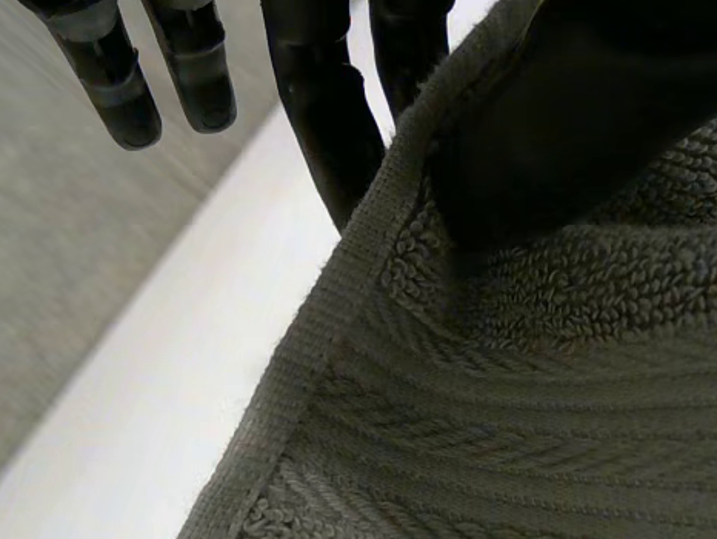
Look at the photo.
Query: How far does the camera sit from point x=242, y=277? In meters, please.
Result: 0.395m
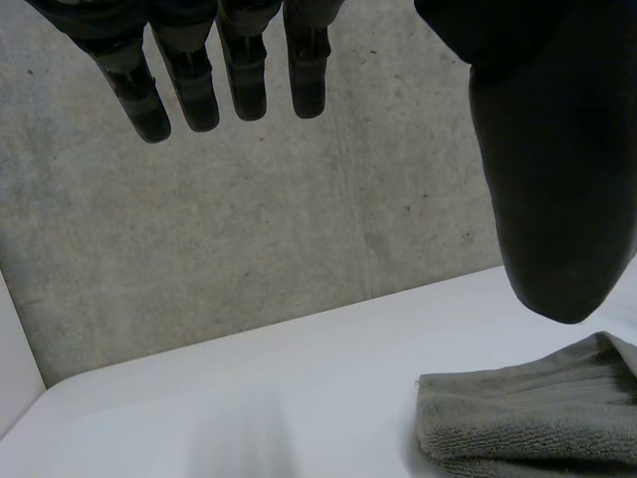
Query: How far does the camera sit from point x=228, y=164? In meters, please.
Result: 0.639m
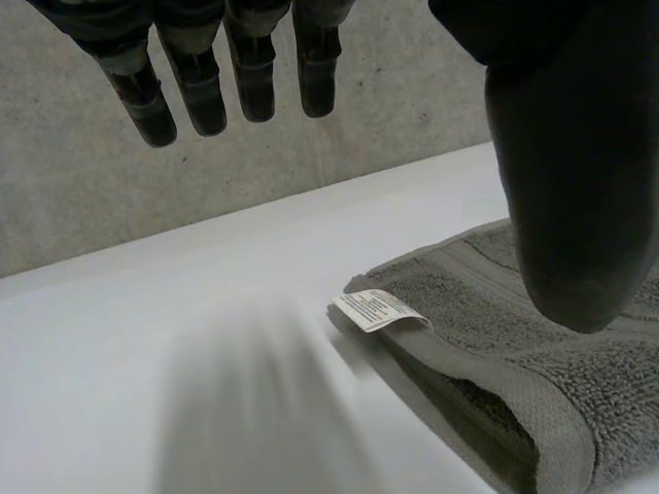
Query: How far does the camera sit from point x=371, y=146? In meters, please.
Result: 0.715m
